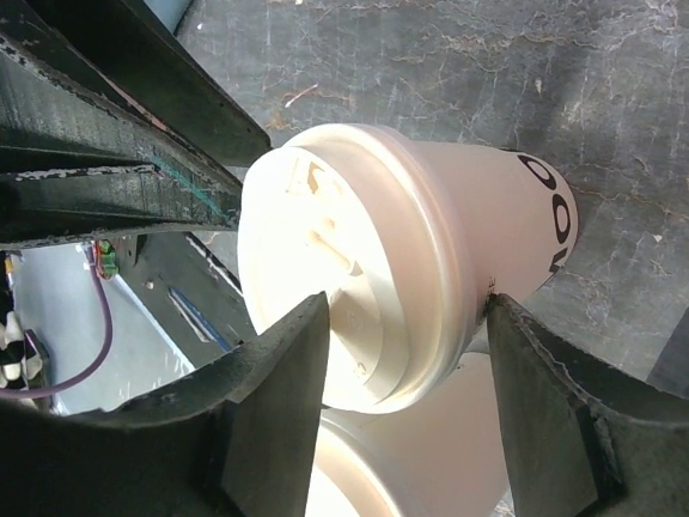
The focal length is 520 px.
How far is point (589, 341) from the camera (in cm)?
22.8
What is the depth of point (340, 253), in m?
0.137
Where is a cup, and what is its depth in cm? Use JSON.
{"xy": [407, 225], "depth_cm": 12.5}
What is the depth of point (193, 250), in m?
0.434
